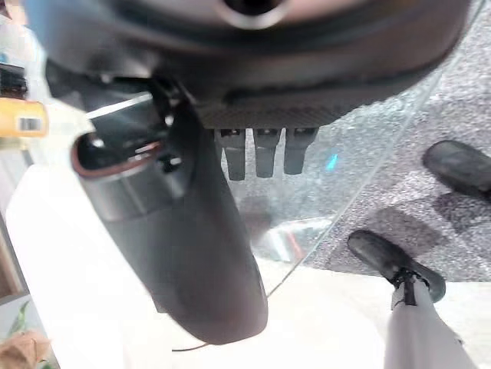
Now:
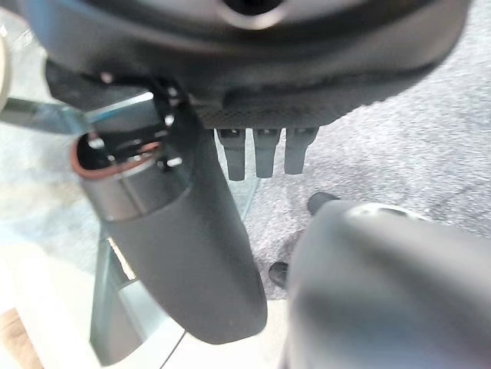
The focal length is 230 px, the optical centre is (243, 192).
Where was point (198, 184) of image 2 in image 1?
on the gripper
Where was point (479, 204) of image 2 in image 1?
out of view
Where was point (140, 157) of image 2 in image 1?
moved
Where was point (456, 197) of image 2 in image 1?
out of view
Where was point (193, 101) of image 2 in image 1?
on the gripper
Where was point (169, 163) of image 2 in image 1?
moved
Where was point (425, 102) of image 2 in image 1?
out of view
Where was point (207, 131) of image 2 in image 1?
on the gripper
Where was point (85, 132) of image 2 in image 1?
on the gripper
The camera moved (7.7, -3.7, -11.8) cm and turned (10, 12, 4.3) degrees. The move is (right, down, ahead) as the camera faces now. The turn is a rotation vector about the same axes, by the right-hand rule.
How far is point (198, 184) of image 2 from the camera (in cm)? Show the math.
Match in image 1: it moves with the camera, so can't triangulate
Depth by eye ≈ 6.7 cm
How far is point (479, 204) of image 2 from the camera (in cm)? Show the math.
Match in image 1: out of view, so can't triangulate
Depth by eye ≈ 49.0 cm
